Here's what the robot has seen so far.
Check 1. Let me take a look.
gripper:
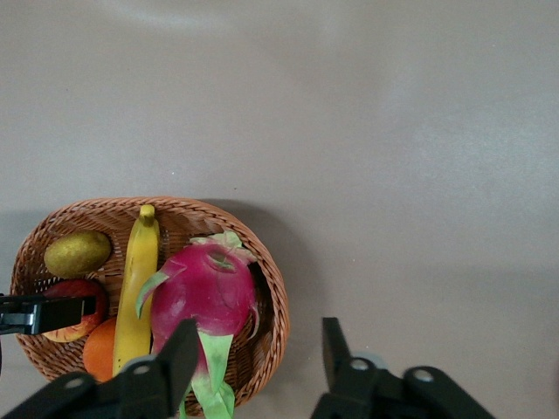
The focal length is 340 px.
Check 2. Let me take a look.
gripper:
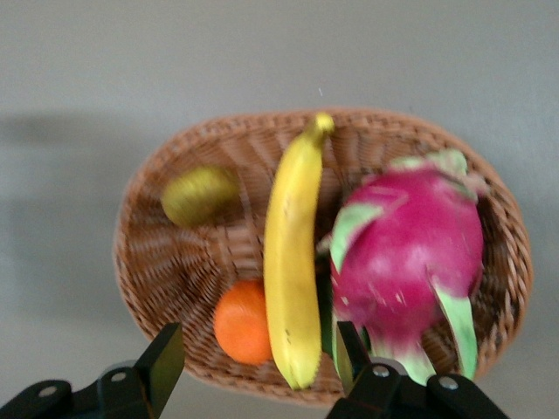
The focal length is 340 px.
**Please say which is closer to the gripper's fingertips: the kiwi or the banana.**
The banana.

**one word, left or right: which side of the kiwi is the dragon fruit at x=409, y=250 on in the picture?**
Right.

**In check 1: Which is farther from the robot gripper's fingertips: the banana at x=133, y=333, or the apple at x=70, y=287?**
The apple.

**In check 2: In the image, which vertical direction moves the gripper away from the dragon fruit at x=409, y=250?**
Down.

